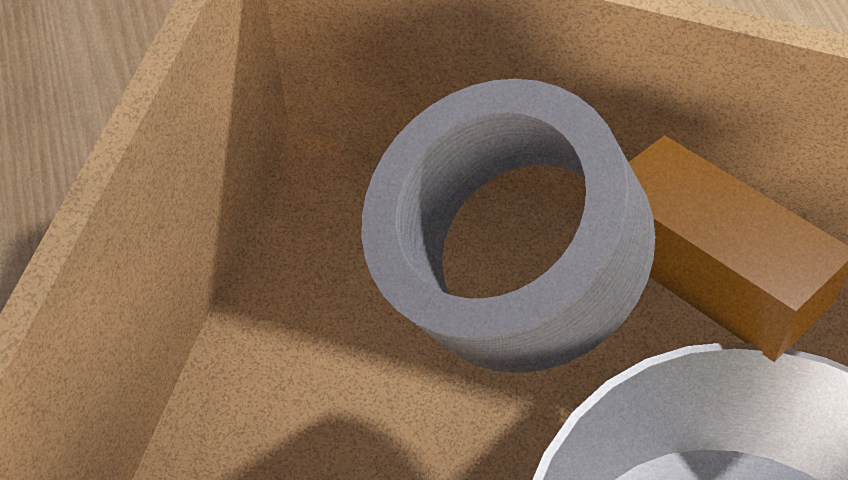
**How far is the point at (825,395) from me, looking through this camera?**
about 0.438 metres

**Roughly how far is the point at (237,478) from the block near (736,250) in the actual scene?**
about 0.262 metres

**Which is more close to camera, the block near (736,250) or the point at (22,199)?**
the block near (736,250)

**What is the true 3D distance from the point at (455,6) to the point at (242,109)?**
about 0.121 metres

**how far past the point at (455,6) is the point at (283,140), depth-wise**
about 0.127 metres

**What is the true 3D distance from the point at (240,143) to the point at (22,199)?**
about 0.148 metres

